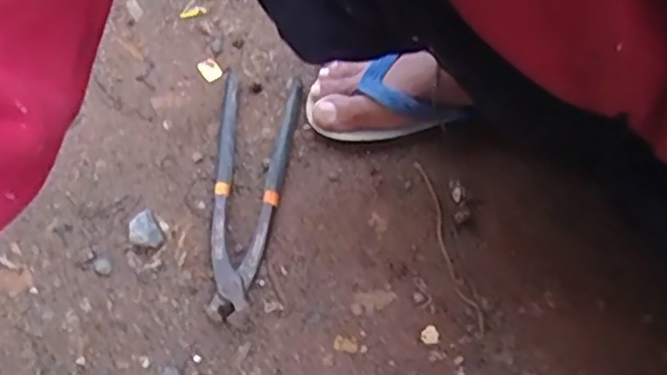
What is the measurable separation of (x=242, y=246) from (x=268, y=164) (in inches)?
2.81

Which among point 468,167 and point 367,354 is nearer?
point 367,354

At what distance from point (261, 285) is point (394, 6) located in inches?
11.27

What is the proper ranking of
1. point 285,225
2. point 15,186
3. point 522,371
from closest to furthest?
point 15,186 → point 522,371 → point 285,225

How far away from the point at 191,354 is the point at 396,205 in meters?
0.199

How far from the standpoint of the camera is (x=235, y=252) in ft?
1.788

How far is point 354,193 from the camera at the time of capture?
1.849 feet

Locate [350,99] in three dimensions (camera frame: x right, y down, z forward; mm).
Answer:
(14, -72, 558)

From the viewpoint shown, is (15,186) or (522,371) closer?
(15,186)

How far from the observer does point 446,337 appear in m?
0.503

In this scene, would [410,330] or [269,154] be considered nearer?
[410,330]

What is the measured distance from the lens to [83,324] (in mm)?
526

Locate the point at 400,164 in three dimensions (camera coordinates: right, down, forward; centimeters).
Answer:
(5.7, -1.9, 57.2)

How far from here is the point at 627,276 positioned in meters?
0.513

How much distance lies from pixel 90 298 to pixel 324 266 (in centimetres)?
18.5

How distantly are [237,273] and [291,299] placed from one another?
0.046 m

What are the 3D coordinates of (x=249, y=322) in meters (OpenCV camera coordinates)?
(-0.065, 0.103, 0.520)

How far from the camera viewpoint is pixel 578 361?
1.619 feet

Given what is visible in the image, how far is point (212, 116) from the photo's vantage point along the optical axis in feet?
1.963

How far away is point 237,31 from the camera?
0.632 metres

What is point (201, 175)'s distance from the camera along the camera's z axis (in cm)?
57.6

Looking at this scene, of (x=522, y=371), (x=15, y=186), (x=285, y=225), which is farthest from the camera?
(x=285, y=225)

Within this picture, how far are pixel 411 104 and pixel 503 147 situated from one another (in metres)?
0.085
